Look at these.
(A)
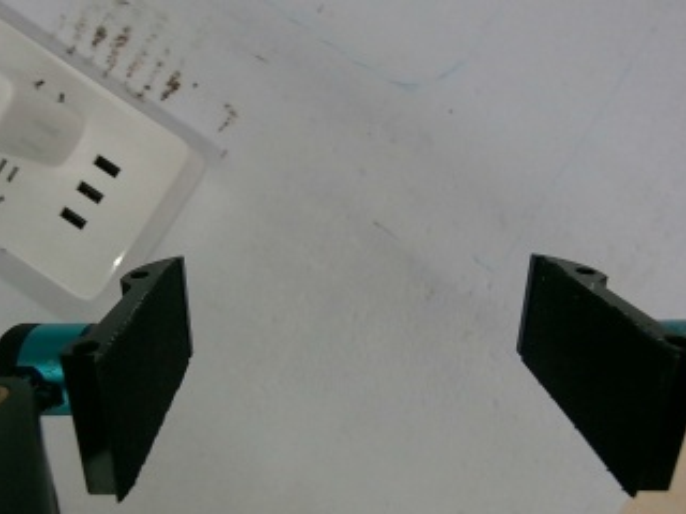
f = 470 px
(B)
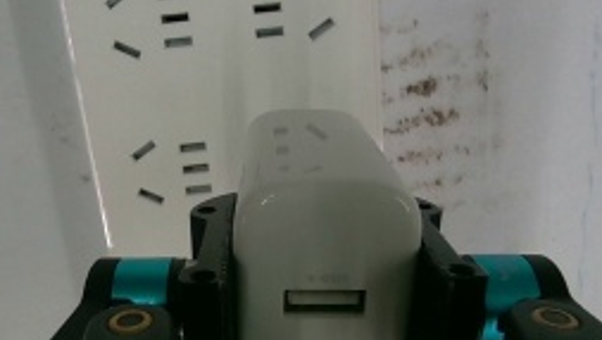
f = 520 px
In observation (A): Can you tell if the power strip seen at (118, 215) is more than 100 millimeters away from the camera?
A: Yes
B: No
A
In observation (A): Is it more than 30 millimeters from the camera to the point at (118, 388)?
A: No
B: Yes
B
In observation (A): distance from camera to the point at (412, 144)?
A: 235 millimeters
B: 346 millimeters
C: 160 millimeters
A
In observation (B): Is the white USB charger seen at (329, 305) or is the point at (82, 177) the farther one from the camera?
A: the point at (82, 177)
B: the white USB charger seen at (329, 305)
A
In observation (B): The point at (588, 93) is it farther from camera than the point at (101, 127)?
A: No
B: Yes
B
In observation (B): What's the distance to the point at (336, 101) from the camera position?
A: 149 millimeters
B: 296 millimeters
A
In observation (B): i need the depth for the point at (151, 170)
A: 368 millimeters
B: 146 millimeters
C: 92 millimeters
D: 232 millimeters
B
